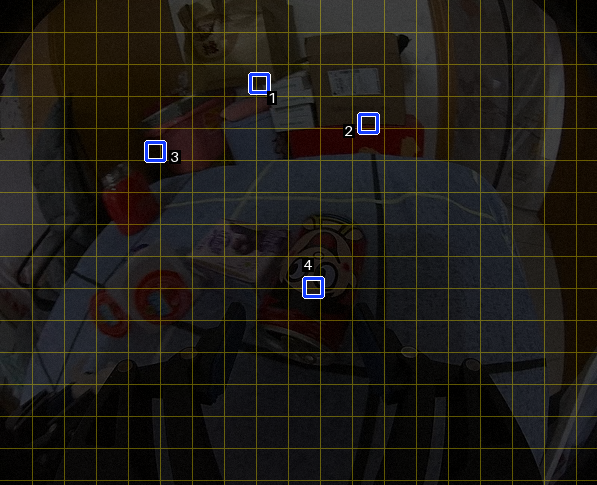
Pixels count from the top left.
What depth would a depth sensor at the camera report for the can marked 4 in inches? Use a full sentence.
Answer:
Seen from the camera, the can marked 4 lies at a depth of 4.4 inches.
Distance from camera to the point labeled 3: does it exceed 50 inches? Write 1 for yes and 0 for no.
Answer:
0
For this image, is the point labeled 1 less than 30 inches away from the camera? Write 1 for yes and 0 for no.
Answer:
1
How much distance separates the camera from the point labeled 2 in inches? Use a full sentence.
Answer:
From the viewpoint of this photo, the point labeled 2 is 20.7 inches away.
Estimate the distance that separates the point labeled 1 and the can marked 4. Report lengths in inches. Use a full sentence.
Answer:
As the crow flies, the point labeled 1 to the can marked 4 is 24.7 inches.
